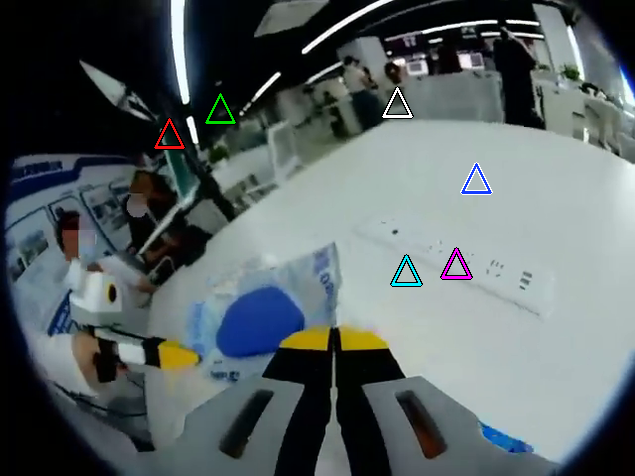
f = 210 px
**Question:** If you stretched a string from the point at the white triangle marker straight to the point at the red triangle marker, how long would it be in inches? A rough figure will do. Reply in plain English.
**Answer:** Somewhere around 93 in.

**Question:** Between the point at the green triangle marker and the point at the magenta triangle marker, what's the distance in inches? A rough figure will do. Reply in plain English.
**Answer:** 208 in or so.

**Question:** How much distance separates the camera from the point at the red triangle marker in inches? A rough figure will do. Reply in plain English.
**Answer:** Estimated at 19 in.

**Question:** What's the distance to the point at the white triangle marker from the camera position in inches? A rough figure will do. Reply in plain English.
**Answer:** About 80 in from the camera.

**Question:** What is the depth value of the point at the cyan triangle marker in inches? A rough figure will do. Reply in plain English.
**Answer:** About 10 in.

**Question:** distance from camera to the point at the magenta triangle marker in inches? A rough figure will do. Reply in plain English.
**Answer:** Depth: 8 in.

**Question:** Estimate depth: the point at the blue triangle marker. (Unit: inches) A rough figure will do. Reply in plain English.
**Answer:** Looks like 12 in.

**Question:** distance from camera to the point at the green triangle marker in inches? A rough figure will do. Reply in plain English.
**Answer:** Depth: 148 in.

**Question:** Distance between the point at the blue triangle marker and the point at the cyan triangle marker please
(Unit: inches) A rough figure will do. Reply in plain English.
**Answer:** Straight line: 9 in.

